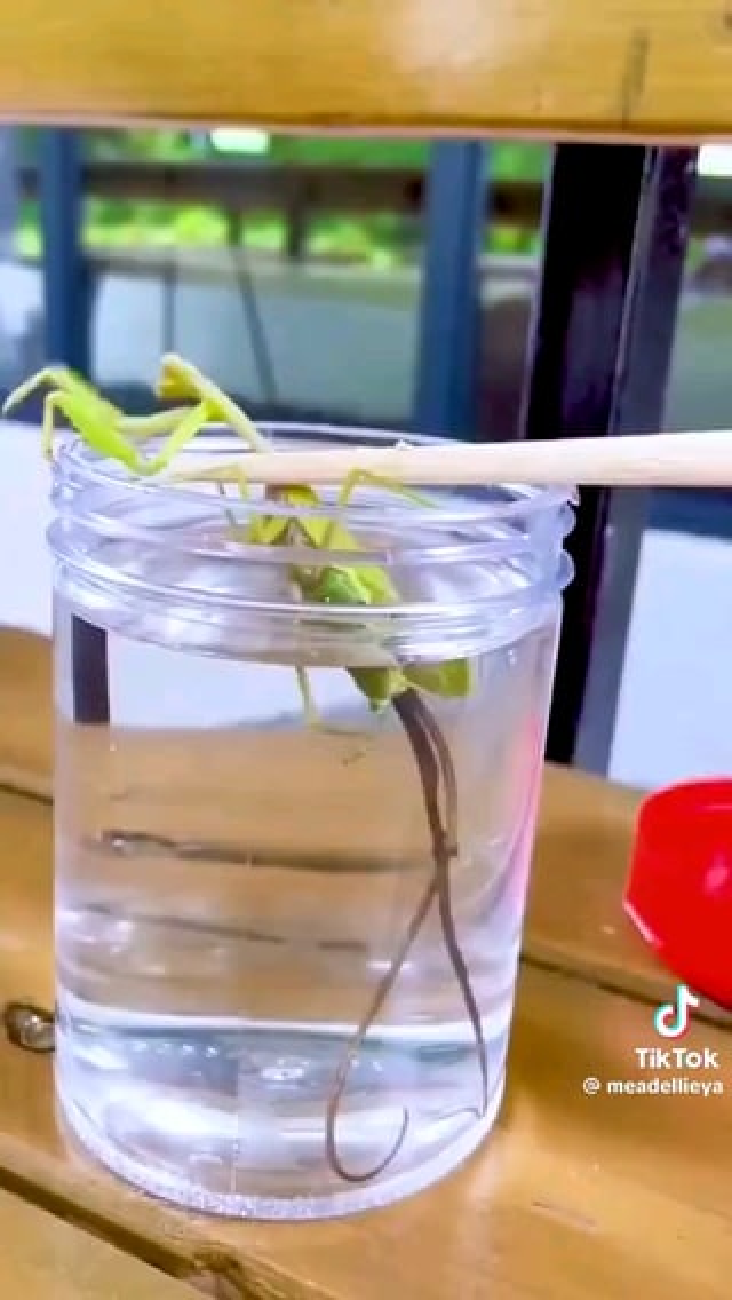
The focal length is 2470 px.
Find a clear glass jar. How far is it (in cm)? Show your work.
Location: (291, 831)
Edge pixels: (271, 1216), (312, 433)
Size in the image = √((312 - 271)² + (1216 - 433)²) = 784 px
Physical size ≈ 12.3 cm
Distance = focal length · physical size / size in the image = 2470 · 12.3 / 784 = 38.8 cm
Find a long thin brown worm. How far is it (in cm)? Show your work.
Location: (435, 891)
Edge pixels: (376, 1175), (417, 694)
Size in the image = √((417 - 376)² + (1175 - 694)²) = 483 px
Physical size ≈ 7.5 cm
Distance = focal length · physical size / size in the image = 2470 · 7.5 / 483 = 38.4 cm
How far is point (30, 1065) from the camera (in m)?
0.404
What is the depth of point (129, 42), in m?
0.432
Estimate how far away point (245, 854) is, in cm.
38.8
